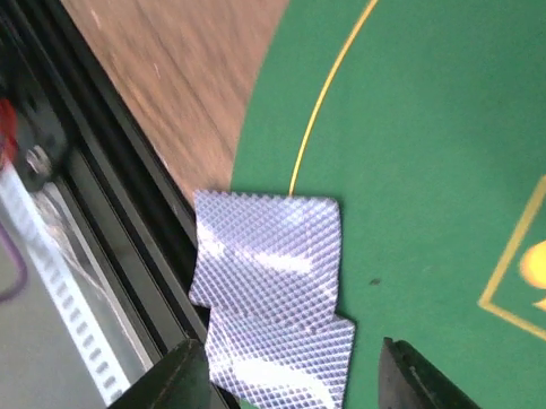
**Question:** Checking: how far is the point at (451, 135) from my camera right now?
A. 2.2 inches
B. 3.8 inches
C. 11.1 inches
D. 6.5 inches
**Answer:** D.

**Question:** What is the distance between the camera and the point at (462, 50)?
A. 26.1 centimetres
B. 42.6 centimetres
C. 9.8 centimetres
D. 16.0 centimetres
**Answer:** D.

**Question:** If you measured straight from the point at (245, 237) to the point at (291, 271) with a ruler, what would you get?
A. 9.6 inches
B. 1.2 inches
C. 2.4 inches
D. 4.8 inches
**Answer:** B.

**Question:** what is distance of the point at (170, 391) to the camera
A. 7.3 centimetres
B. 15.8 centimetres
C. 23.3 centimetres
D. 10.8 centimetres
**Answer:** A.

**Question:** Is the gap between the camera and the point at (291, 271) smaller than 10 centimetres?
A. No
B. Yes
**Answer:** A.

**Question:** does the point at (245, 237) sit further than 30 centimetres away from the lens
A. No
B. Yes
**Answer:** A.

